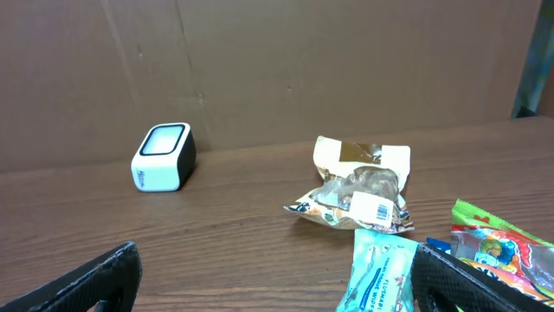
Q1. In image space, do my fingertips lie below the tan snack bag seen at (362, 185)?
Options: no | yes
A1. yes

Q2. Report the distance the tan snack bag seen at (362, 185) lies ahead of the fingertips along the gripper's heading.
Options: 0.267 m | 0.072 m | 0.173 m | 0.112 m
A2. 0.267 m

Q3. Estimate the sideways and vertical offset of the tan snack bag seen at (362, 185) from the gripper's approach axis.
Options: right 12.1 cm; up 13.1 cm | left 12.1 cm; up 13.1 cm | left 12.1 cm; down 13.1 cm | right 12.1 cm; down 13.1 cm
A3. right 12.1 cm; down 13.1 cm

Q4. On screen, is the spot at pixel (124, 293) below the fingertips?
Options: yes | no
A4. yes

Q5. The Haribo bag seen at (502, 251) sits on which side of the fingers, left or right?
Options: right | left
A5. right

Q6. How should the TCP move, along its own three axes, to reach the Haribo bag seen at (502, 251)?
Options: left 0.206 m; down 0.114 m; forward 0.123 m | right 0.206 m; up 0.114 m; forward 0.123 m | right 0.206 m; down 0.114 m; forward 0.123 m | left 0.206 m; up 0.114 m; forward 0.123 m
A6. right 0.206 m; down 0.114 m; forward 0.123 m

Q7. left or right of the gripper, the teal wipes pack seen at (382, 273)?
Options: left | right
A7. right

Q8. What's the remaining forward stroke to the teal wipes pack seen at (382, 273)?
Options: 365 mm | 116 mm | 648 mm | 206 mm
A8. 116 mm

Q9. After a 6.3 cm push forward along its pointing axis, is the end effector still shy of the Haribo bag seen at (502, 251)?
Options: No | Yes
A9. Yes

